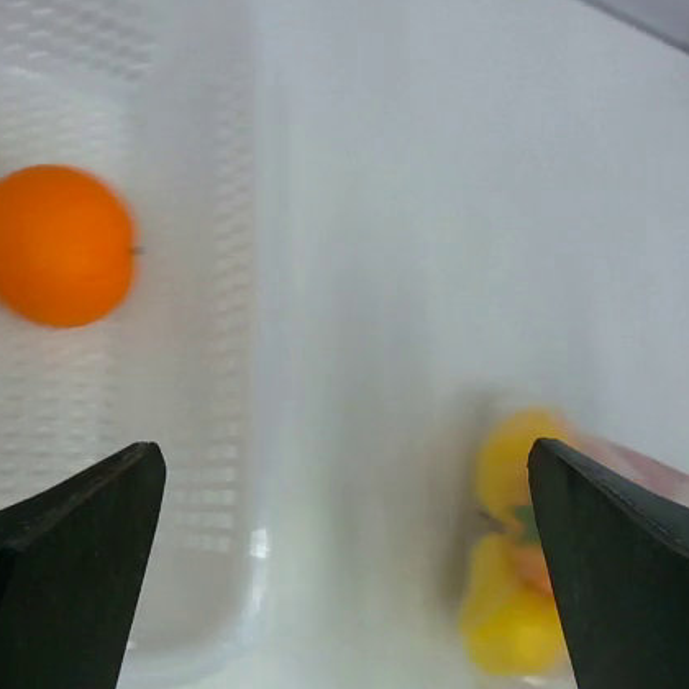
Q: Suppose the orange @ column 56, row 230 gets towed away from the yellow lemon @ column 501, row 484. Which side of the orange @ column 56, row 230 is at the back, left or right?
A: Right
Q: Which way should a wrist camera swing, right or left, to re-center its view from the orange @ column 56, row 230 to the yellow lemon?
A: Right
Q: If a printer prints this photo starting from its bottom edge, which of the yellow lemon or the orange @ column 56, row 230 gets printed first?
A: The yellow lemon
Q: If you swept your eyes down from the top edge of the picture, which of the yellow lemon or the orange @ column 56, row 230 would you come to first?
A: The orange
